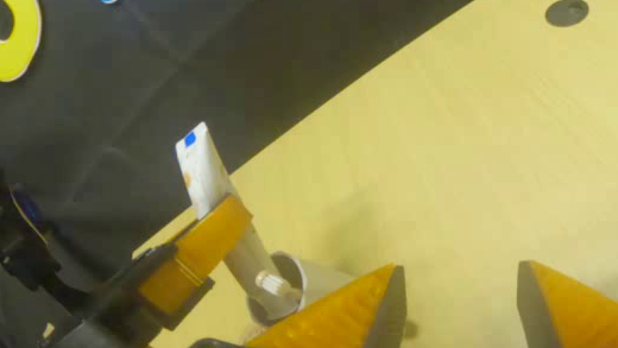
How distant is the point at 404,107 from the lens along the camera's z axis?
450 millimetres

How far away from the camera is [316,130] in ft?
1.839

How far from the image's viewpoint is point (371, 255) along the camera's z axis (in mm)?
373

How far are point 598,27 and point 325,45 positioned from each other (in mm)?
418

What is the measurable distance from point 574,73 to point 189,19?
1.823ft

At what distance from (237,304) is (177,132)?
1.346ft

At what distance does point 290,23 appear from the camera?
57.6cm

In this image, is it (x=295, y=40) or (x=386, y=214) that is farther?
(x=295, y=40)

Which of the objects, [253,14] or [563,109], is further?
[253,14]

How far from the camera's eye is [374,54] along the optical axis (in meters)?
0.619

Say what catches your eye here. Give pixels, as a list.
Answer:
- pale cup [308,278]
- toothpaste tube [206,168]

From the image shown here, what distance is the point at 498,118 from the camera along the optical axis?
340mm

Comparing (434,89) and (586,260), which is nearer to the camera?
(586,260)

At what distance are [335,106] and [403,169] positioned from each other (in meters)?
0.203

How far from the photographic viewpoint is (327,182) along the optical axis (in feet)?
1.581

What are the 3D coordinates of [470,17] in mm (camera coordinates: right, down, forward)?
(207, -243, 456)

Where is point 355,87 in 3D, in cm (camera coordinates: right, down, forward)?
(6.5, -14.2, 55.2)

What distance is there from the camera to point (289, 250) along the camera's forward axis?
1.536 ft
